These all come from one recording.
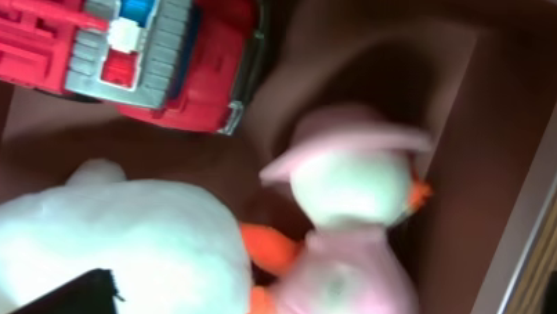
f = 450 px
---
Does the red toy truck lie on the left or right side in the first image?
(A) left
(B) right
(A)

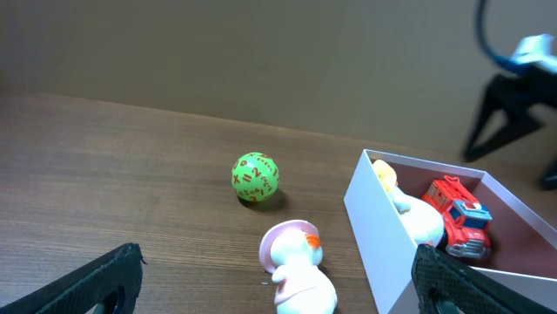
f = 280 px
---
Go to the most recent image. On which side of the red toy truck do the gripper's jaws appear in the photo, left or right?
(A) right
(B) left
(B)

